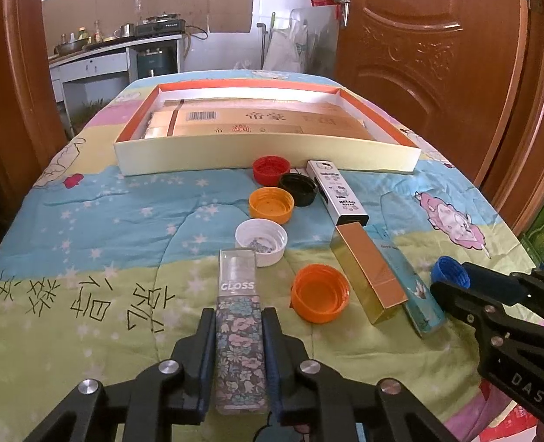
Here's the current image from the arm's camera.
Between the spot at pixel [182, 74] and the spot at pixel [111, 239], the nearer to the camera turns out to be the spot at pixel [111, 239].
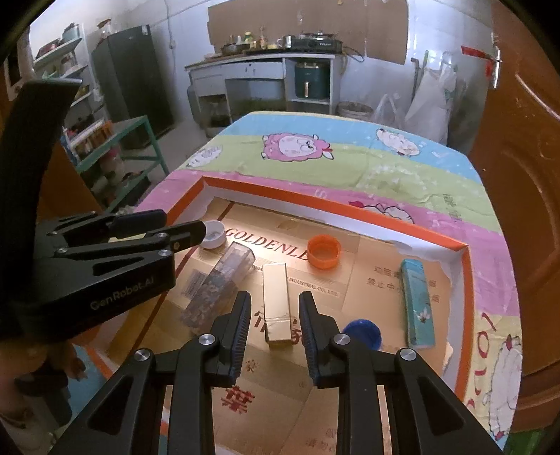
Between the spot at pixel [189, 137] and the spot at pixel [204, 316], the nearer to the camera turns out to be the spot at pixel [204, 316].
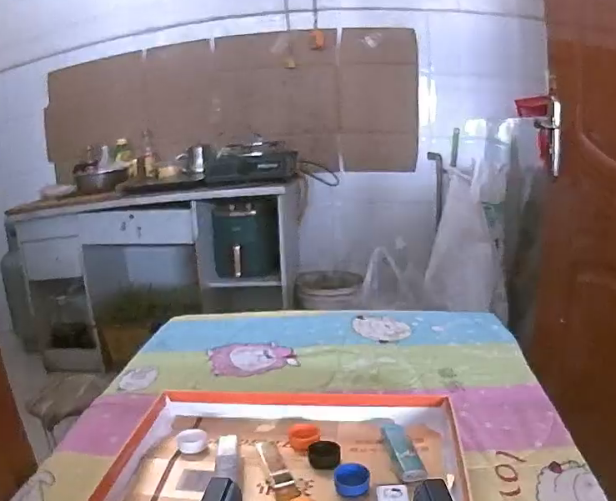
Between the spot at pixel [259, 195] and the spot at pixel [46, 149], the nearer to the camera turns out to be the spot at pixel [259, 195].
